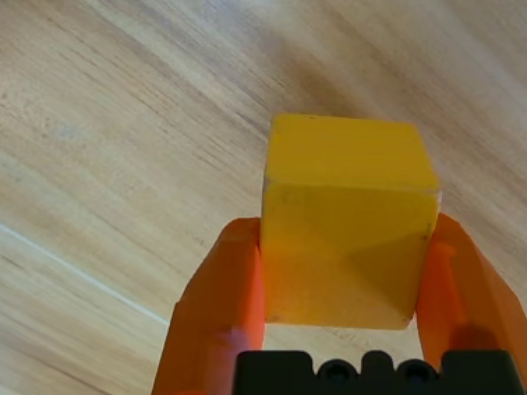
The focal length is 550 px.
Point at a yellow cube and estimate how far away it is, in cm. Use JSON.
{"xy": [350, 193], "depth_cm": 11.8}
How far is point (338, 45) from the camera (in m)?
0.16
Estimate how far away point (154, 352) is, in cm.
23.7
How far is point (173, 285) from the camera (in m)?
0.21
